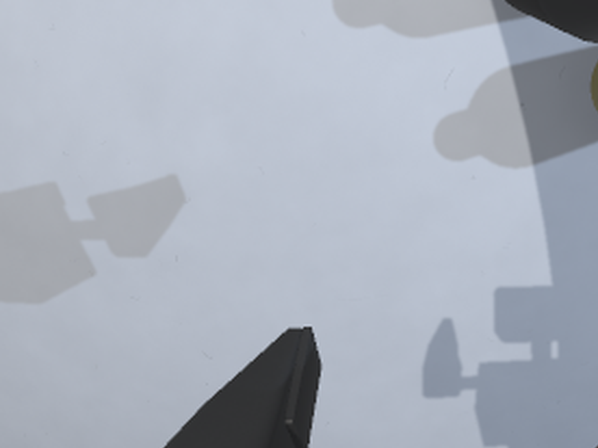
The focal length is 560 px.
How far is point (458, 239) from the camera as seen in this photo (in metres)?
0.390

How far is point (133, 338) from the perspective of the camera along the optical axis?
0.467 meters

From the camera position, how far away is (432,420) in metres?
0.484

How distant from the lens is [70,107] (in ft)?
1.223

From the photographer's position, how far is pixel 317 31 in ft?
1.088

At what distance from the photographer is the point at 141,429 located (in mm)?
526

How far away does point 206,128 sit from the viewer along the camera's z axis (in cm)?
37.0

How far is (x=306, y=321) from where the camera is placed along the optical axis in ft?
1.437

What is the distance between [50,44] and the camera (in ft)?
1.157
